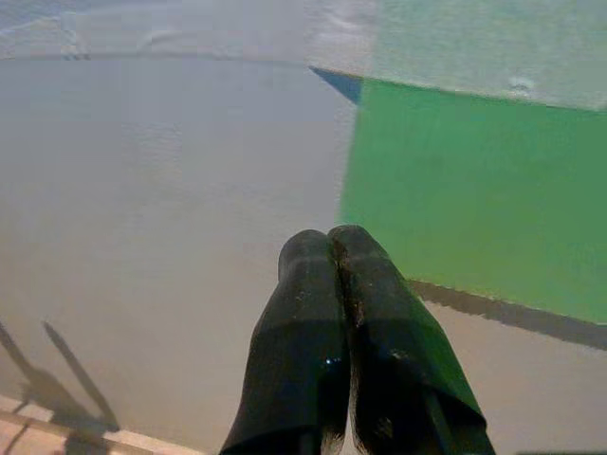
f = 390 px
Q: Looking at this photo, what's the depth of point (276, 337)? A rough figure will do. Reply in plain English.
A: Estimated at 6 centimeters.
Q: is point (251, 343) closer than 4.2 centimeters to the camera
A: no
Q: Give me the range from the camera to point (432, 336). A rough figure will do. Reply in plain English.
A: The camera is 6 centimeters from point (432, 336).
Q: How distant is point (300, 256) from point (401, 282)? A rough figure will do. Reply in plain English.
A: Just about 2 centimeters.
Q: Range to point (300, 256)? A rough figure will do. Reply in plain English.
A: The depth is 8 centimeters.
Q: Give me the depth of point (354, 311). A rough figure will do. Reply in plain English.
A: Point (354, 311) sits about 7 centimeters away.
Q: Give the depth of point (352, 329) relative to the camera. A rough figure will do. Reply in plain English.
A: I'd say 6 centimeters.
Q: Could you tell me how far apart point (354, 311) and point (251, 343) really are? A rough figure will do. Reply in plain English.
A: My estimate is 2 centimeters.
